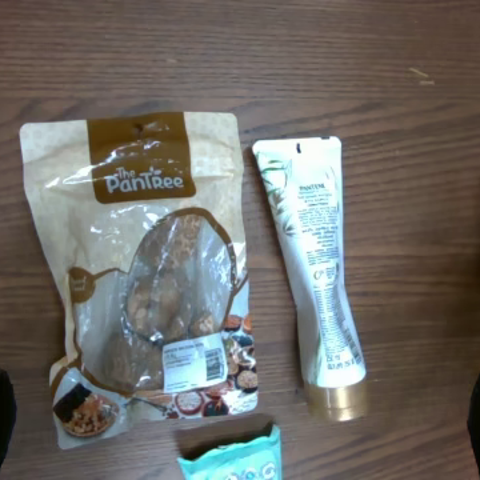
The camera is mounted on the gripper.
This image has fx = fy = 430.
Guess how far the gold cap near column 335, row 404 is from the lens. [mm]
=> 310 millimetres
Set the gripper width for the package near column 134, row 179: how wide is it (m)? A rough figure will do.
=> 0.13 metres
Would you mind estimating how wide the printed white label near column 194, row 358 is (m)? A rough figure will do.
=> 0.05 metres
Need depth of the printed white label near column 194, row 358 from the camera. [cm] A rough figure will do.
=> 31 centimetres
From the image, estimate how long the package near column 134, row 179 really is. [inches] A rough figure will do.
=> 8 inches
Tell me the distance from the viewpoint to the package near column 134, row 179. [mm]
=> 297 millimetres
